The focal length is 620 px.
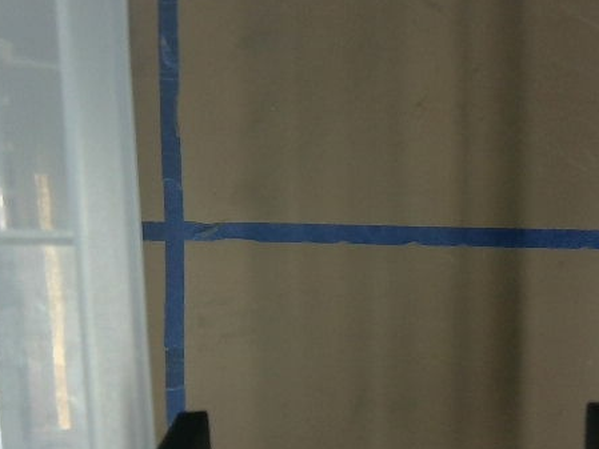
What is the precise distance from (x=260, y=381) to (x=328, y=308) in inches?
2.12

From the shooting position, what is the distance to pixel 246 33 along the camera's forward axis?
0.305 metres

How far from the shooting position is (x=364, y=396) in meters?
0.329

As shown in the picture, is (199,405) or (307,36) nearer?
(307,36)

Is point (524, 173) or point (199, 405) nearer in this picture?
point (524, 173)

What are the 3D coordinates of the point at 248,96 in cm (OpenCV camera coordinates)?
(-2.5, -6.4, 31.0)

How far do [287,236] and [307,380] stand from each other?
0.077m

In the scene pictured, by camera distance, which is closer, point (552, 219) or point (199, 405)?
point (552, 219)

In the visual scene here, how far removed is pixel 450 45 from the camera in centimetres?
29.6

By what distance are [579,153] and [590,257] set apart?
0.175 feet

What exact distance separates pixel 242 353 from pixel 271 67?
0.149m

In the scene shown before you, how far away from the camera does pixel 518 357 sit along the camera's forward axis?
1.042 ft

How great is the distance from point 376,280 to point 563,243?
0.316 ft

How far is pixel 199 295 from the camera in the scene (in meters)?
0.329

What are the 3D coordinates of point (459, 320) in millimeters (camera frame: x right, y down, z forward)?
(83, 50, 318)

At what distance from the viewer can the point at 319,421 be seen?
33.4 cm

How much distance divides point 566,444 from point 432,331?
9.4cm

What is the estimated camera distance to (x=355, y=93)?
12.00 inches

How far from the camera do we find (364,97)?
305 millimetres

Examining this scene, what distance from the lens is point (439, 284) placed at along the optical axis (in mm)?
316

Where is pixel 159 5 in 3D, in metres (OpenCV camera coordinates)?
(-0.069, -0.108, 0.307)
